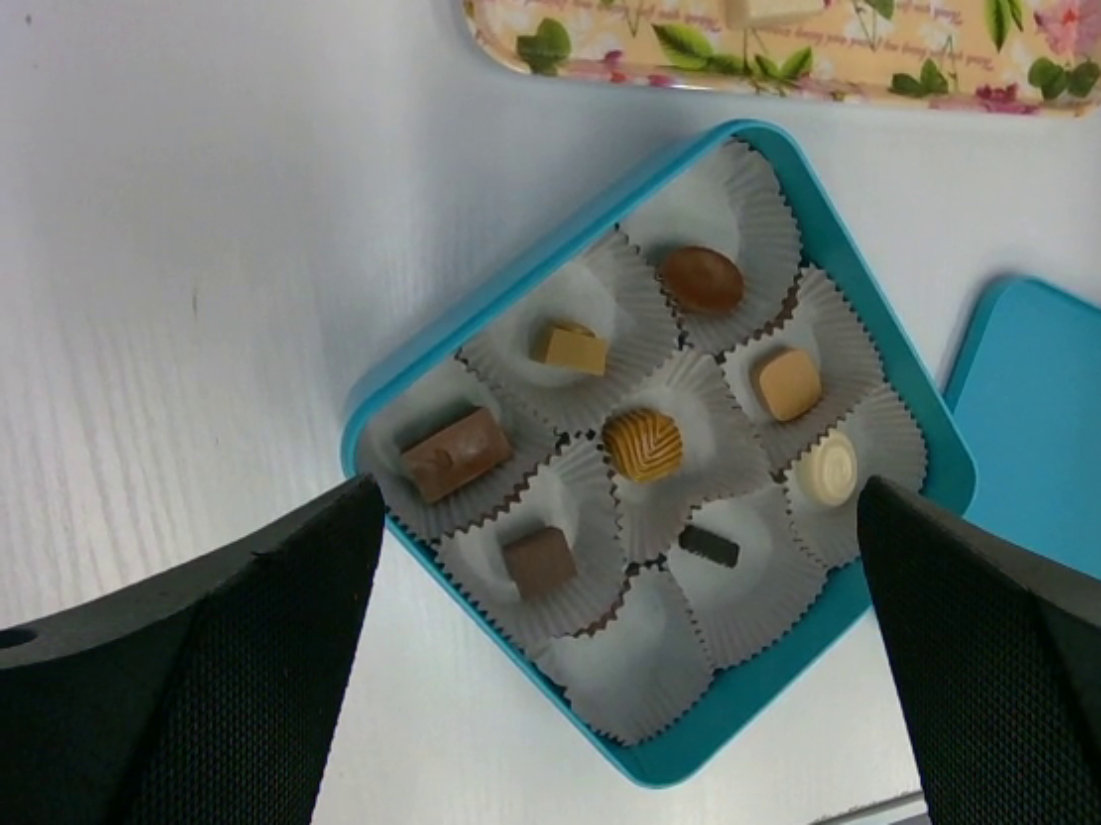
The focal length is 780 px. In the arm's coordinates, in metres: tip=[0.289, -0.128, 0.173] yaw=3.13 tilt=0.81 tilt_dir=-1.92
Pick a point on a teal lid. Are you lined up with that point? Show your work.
Teal lid: at (1082, 427)
Spot straight below the gripper: (493, 404)
Error right in the picture ≈ 0.307 m
Error up in the picture ≈ -0.026 m
Picture right, in the arm's axes = (cos(yaw), sin(yaw)) = (cos(3.13), sin(3.13)) = (-1.000, 0.012)
Picture up, in the arm's axes = (-sin(yaw), cos(yaw)) = (-0.012, -1.000)
Move = error right × picture right + error up × picture up = 0.307 × (-1.000, 0.012) + (-0.026) × (-0.012, -1.000) = (-0.307, 0.030) m
Target = tip + move = (0.289, -0.128) + (-0.307, 0.030) = (-0.018, -0.098) m
Length of the move = √((-0.307)² + 0.030²) = 0.308 m
Lined up (within 0.02 m)? 0.308 ≥ 0.02, so no
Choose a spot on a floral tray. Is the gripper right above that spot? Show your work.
Floral tray: at (893, 20)
Spot straight below the gripper: (493, 404)
Error right in the picture ≈ 0.169 m
Error up in the picture ≈ 0.155 m
Picture right, in the arm's axes = (cos(yaw), sin(yaw)) = (cos(3.13), sin(3.13)) = (-1.000, 0.012)
Picture up, in the arm's axes = (-sin(yaw), cos(yaw)) = (-0.012, -1.000)
Move = error right × picture right + error up × picture up = 0.169 × (-1.000, 0.012) + 0.155 × (-0.012, -1.000) = (-0.171, -0.153) m
Target = tip + move = (0.289, -0.128) + (-0.171, -0.153) = (0.118, -0.281) m
Length of the move = √((-0.171)² + (-0.153)²) = 0.229 m
Lined up (within 0.02 m)? 0.229 ≥ 0.02, so no
